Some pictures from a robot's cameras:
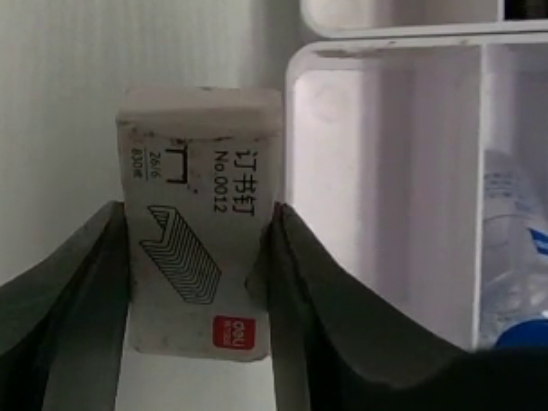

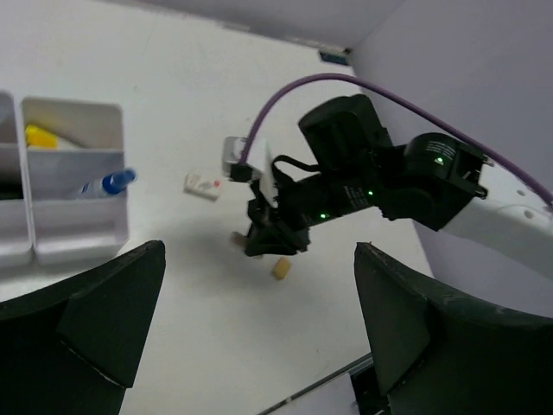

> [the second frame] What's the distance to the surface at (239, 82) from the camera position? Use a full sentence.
Seen from the camera, the surface at (239, 82) lies at a depth of 67.4 cm.
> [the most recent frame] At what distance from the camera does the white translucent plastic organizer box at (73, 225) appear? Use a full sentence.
Measured from the camera, the white translucent plastic organizer box at (73, 225) is 43.4 cm away.
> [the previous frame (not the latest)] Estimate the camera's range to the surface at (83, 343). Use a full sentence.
Measured from the camera, the surface at (83, 343) is 10.3 cm away.
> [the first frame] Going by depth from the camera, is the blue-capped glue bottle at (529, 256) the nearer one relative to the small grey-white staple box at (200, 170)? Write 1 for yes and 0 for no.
0
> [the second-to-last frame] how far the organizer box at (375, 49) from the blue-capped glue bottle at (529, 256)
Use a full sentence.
In the real scene, the organizer box at (375, 49) and the blue-capped glue bottle at (529, 256) are separated by 6.9 cm, point to point.
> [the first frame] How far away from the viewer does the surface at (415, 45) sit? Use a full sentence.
By my estimate, the surface at (415, 45) is 18.1 cm from the camera.
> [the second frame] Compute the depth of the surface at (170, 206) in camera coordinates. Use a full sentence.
The distance from the camera to the surface at (170, 206) is 51.5 cm.
